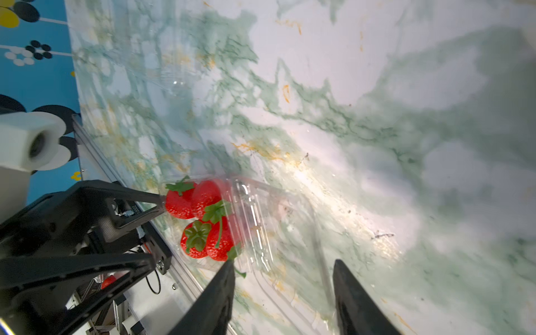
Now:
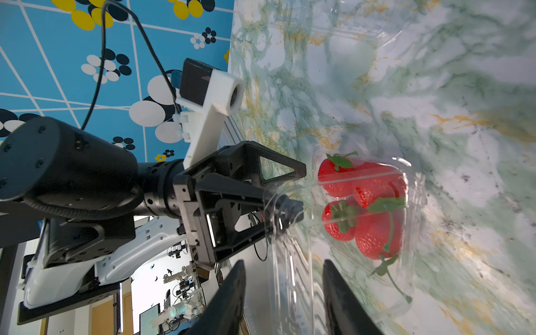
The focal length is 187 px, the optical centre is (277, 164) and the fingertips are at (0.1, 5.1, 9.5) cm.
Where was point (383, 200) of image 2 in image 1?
[210, 207]
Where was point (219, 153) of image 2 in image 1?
[27, 212]
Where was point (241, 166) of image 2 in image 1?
[78, 215]
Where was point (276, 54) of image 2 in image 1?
[122, 82]
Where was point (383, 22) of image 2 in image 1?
[190, 70]
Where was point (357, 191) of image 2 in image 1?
[194, 207]
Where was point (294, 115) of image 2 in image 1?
[151, 143]
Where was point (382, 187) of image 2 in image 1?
[209, 197]
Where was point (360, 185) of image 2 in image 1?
[196, 201]
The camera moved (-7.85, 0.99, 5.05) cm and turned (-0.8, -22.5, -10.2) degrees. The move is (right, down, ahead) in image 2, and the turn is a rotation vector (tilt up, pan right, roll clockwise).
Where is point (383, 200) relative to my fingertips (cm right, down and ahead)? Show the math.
Same point in image 1: (210, 207)
Lens distortion: small
With the camera's turn undone = (210, 207) rotated by (0.8, 22.5, 10.2) degrees = (280, 196)
Disparity in x = 280 - 383 = -103 px
Pixels from centre = 280 - 277 = 3 px
Depth = (focal length × move right - pixels from centre × move ahead) / disparity = (187 × (-7.85) - 3 × 5.05) / (-103) = (-1467.95 - 15.15) / (-103) = -1483.1 / (-103) = 14.4 cm
Right of the camera ≈ 8.0 cm
Down from the camera ≈ 2.6 cm
From the fingertips = (right, down, depth) - fingertips = (8.0, 2.6, 14.4) - (0.1, 5.1, 9.5) = (7.9, -2.5, 4.9) cm
Between the fingers? no
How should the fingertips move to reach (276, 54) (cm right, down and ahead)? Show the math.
Same point in image 1: (122, 82)
Lens distortion: small
With the camera's turn undone = (122, 82) rotated by (0.8, 22.5, 10.2) degrees = (231, 79)
Disparity in x = 231 - 276 = -45 px
Pixels from centre = 231 - 277 = -46 px
Depth = (focal length × move right - pixels from centre × move ahead) / disparity = (187 × (-7.85) - (-46) × 5.05) / (-45) = (-1467.95 - (-232.3)) / (-45) = -1235.65 / (-45) = 27.5 cm
Right of the camera ≈ -0.3 cm
Down from the camera ≈ -15.0 cm
From the fingertips = (right, down, depth) - fingertips = (-0.3, -15.0, 27.5) - (0.1, 5.1, 9.5) = (-0.4, -20.1, 18.0) cm
Between the fingers? no
